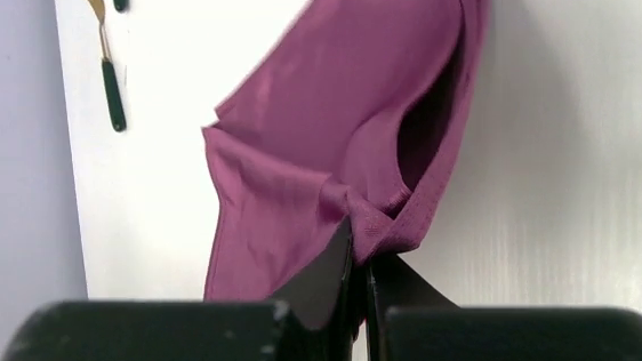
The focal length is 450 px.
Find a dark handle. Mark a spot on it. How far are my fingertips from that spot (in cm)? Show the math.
Where the fingertips would meet: at (357, 228), depth ≈ 14.9 cm
Dark handle: at (109, 72), depth ≈ 50.2 cm
Ahead = object depth - fingertip depth = 50.2 - 14.9 = 35.3 cm
Right of the fingertips ≈ -28.8 cm
Down from the fingertips ≈ -13.3 cm
Straight-line distance = √(ahead² + right² + down²) = √(35.3² + (-28.8)² + (-13.3)²) = 47.5 cm
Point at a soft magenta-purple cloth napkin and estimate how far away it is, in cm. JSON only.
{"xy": [345, 123], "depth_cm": 27.6}
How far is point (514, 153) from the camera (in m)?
0.230
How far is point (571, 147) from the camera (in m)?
0.213
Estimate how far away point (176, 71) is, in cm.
42.3
